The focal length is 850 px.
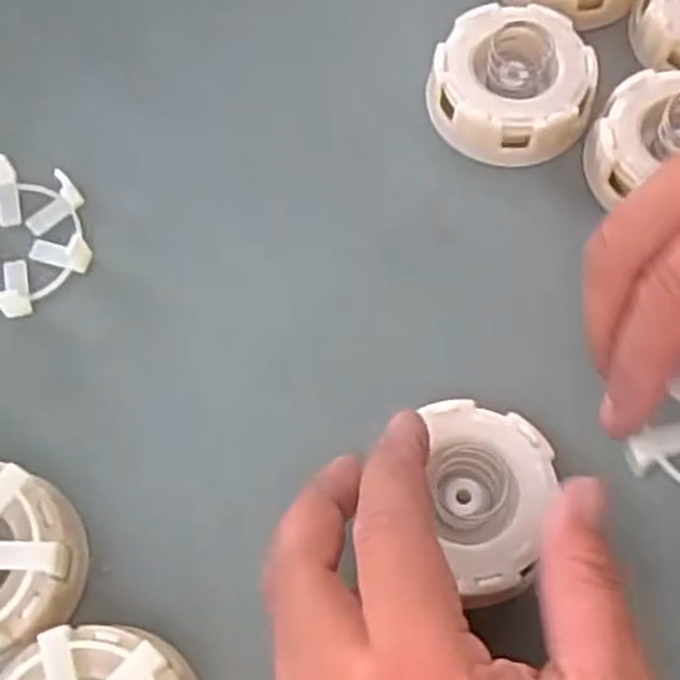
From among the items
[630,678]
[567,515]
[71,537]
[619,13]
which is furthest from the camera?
[619,13]

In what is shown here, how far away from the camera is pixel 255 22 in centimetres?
36.1

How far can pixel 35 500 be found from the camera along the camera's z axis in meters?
0.26

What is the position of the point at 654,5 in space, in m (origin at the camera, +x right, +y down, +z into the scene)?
(0.124, -0.131, 0.340)

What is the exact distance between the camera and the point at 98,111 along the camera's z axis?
344 mm

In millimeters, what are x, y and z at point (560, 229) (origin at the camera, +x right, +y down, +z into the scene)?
(81, -41, 315)

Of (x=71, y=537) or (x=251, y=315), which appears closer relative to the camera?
(x=71, y=537)

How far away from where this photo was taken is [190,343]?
0.31 metres

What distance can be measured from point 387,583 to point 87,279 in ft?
0.56

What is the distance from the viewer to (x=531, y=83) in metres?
0.33

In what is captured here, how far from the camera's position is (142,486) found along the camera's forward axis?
287 mm

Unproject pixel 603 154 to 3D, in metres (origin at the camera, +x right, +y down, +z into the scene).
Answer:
(0.096, -0.067, 0.313)

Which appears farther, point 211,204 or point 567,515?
point 211,204

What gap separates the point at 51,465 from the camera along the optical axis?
0.29 m

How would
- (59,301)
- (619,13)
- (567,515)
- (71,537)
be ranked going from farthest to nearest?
(619,13) → (59,301) → (71,537) → (567,515)

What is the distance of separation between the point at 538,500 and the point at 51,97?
244 mm

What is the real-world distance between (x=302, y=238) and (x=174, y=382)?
0.236ft

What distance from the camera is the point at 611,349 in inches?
9.91

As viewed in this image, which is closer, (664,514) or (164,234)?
(664,514)

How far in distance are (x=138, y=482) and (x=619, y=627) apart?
161mm

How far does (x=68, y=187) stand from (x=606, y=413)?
207mm

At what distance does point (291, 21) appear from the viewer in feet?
1.19

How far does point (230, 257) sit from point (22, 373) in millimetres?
84
